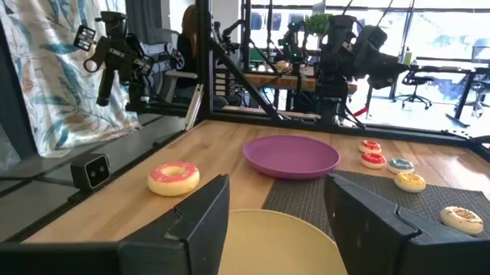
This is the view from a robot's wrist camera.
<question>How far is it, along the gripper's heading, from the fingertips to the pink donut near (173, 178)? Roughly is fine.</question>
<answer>0.28 m</answer>
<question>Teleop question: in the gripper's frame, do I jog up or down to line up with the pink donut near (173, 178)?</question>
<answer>Down</answer>
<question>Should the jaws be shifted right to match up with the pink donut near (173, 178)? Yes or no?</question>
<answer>No</answer>
